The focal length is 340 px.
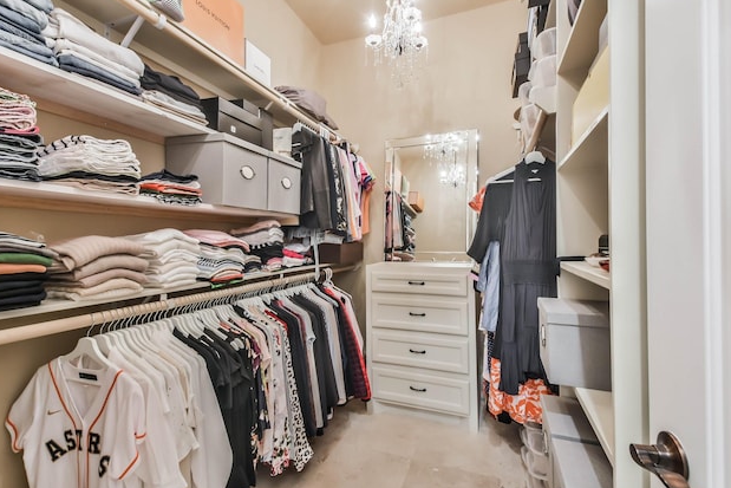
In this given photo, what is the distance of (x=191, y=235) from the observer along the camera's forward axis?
150 centimetres

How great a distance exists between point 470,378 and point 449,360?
164mm

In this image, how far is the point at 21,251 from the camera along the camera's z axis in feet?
2.93

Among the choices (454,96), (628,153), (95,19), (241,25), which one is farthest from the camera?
(454,96)

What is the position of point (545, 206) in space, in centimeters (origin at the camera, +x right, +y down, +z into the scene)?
(84, -18, 162)

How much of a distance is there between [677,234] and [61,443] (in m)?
1.56

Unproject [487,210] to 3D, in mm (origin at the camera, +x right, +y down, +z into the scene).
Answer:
(659, -180, 1866)

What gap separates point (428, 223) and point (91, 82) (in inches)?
91.7

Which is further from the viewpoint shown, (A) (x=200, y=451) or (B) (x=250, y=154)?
(B) (x=250, y=154)

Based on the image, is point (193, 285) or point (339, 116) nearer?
point (193, 285)

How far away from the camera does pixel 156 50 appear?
1.49 m

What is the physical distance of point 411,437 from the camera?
2.13m

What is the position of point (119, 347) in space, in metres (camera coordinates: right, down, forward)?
(-0.80, 0.34, 1.11)

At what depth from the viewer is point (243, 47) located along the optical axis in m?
1.86

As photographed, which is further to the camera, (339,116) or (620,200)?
(339,116)

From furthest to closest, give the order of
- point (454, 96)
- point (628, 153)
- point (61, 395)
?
1. point (454, 96)
2. point (61, 395)
3. point (628, 153)

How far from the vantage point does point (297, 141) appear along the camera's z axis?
210 cm

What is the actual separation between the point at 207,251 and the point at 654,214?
1.50m

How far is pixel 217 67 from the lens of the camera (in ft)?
5.34

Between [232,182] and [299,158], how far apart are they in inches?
26.5

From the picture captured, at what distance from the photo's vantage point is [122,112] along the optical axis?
4.14 ft

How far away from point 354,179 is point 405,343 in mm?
1220

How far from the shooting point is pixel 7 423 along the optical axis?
1049mm
